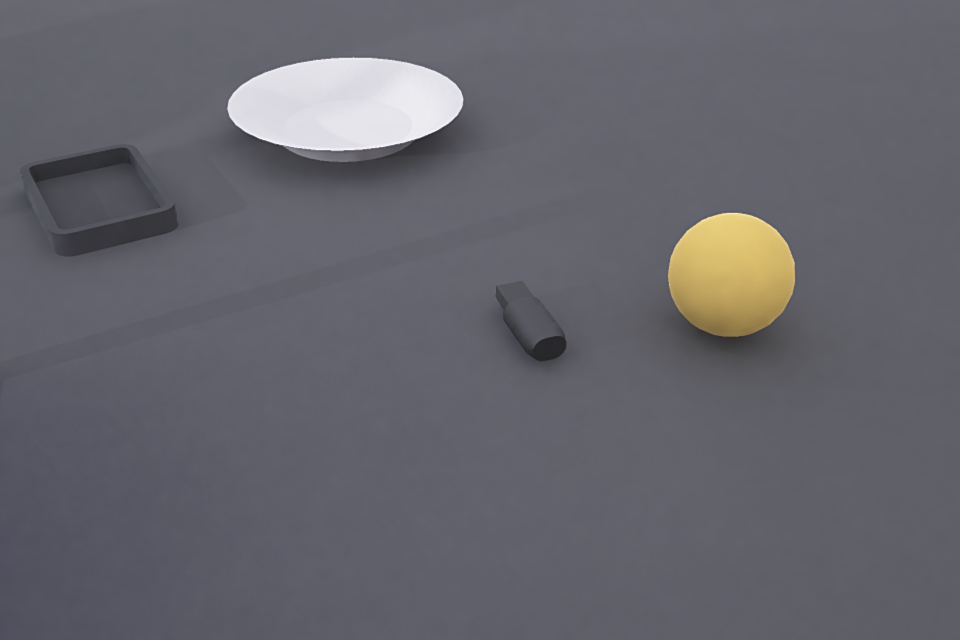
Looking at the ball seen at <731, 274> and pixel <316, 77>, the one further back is pixel <316, 77>.
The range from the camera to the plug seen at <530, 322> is 45.4 cm.
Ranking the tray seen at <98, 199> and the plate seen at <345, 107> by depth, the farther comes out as the plate.
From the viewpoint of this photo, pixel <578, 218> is 56.1 cm away.
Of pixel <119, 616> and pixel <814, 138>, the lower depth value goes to pixel <119, 616>.
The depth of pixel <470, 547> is 36.6 cm.
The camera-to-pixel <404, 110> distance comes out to 66.5 cm.
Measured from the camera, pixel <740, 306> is 44.1 cm away.
